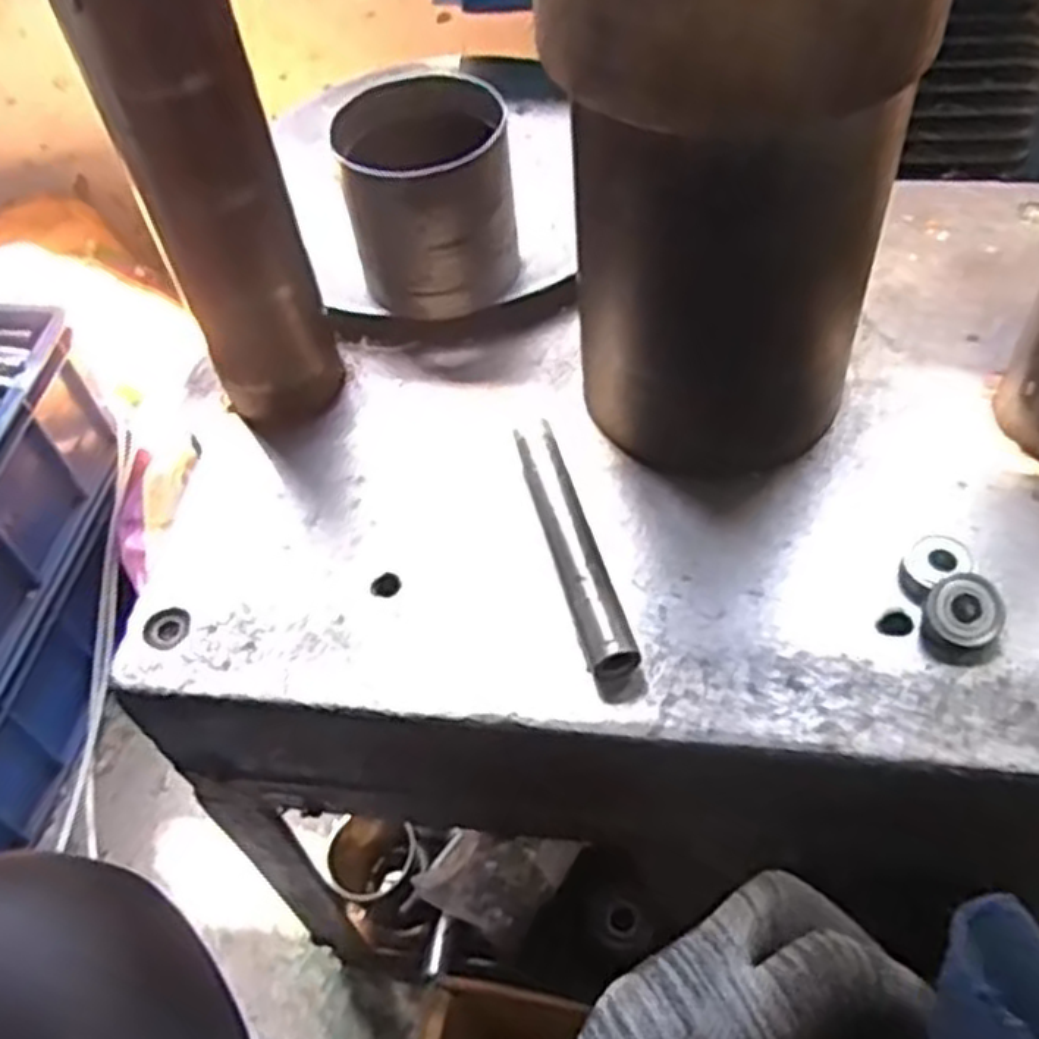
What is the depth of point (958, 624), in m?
0.411
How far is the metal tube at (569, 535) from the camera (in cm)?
45.9
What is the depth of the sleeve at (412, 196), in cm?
52.6
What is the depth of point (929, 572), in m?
0.430
